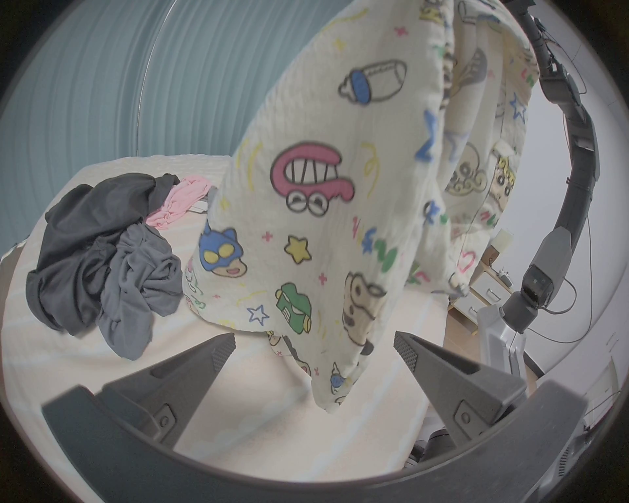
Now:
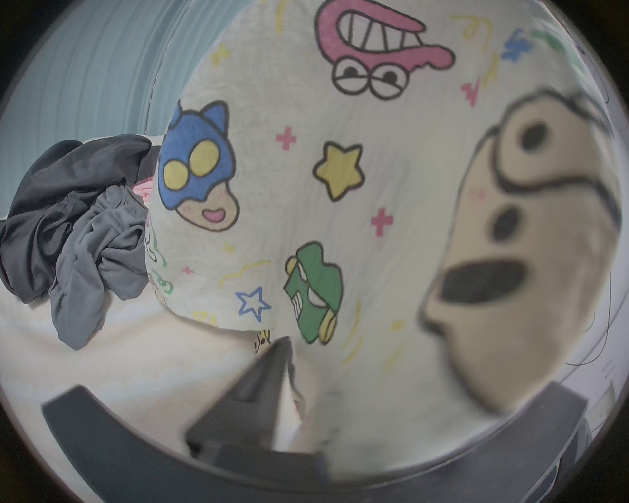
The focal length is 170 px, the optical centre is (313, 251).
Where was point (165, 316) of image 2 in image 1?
[201, 323]
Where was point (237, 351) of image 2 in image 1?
[256, 341]
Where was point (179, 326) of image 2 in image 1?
[212, 328]
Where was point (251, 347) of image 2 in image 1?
[266, 337]
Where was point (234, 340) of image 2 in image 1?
[253, 333]
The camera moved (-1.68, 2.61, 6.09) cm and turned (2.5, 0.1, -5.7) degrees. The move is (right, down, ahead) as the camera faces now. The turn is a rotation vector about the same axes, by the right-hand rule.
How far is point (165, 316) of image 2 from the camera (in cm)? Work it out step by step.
Same point in image 1: (201, 323)
Lens distortion: too large to triangulate
Depth by eye ≈ 12.3 cm
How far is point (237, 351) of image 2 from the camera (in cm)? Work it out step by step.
Same point in image 1: (256, 341)
Lens distortion: too large to triangulate
Depth by eye ≈ 13.2 cm
